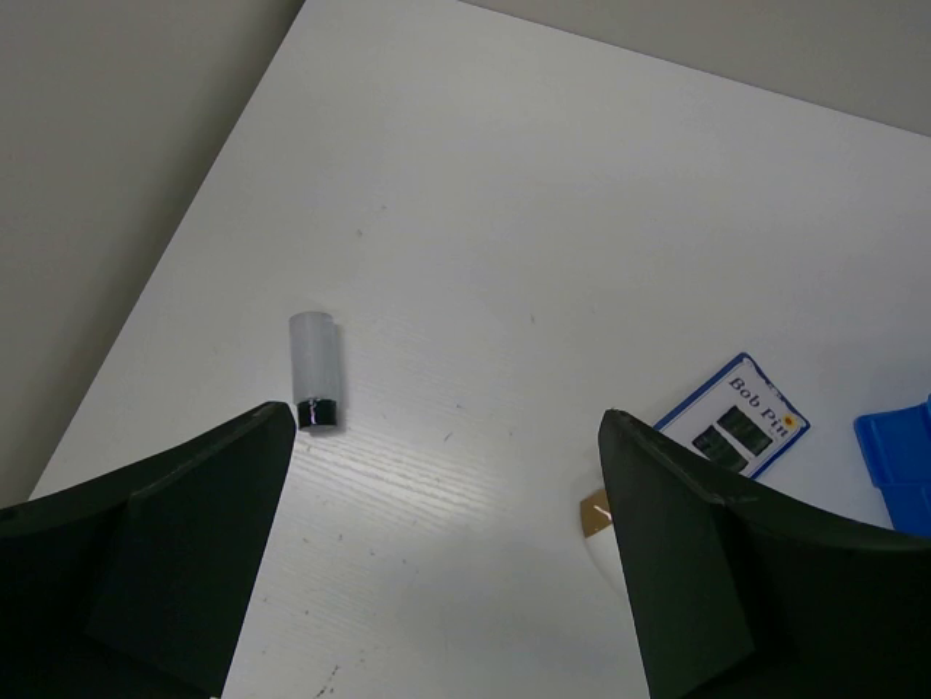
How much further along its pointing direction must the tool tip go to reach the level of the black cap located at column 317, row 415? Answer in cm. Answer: 15.5
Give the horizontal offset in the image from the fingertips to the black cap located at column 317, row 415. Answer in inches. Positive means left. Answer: 4.2
